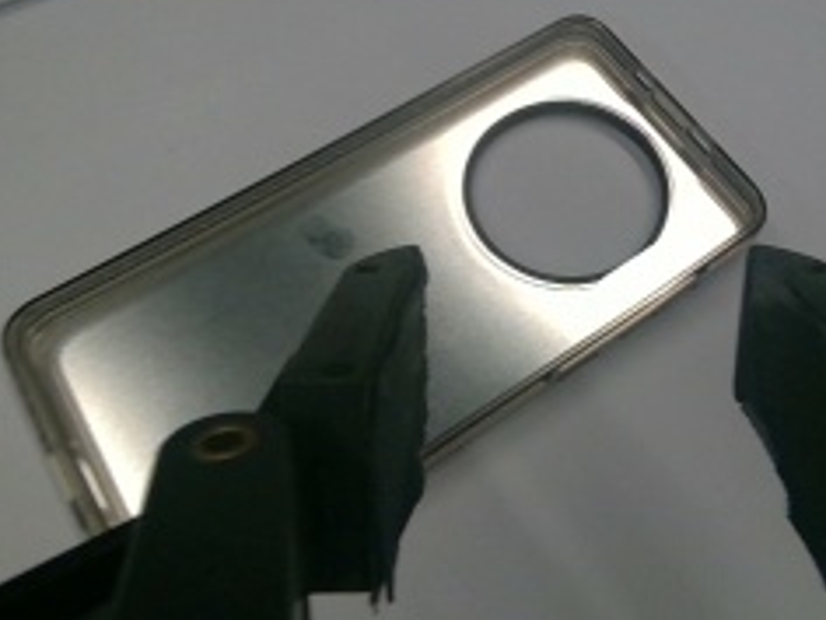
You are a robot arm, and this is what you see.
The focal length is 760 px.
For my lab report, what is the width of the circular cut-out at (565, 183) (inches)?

approx. 2.0 in

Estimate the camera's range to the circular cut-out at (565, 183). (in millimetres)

approx. 200 mm

